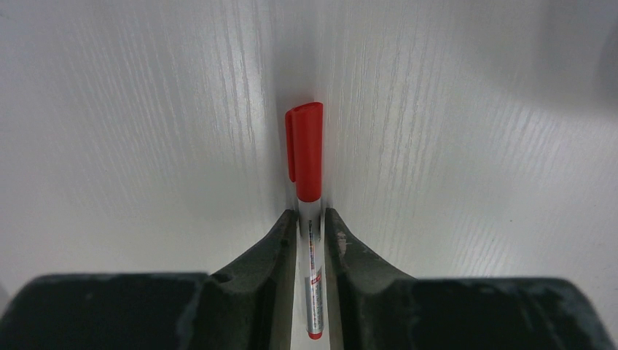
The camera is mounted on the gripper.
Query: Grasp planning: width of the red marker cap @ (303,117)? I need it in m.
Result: 0.014 m
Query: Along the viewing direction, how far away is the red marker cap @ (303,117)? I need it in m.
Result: 0.118 m
